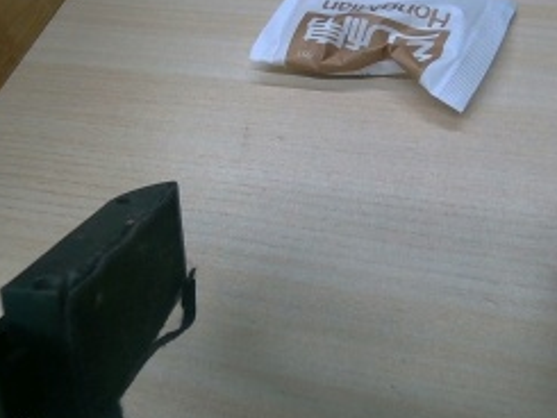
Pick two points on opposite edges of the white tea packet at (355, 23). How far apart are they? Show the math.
Physical size ≈ 6.8 cm
Endpoints: (280, 6), (495, 56)
Size in pixels = √((495 - 280)² + (56 - 6)²) = 221 px
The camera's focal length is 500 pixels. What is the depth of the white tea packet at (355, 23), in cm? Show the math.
Distance = focal length × physical size / size in pixels = 500 × 6.8 / 221 = 15.4 cm
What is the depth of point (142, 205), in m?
0.077
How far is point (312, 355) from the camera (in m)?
0.105
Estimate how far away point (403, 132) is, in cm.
13.2
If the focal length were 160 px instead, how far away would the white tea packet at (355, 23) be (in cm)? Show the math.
Distance = focal length × physical size / size in pixels = 160 × 6.8 / 221 = 4.9 cm
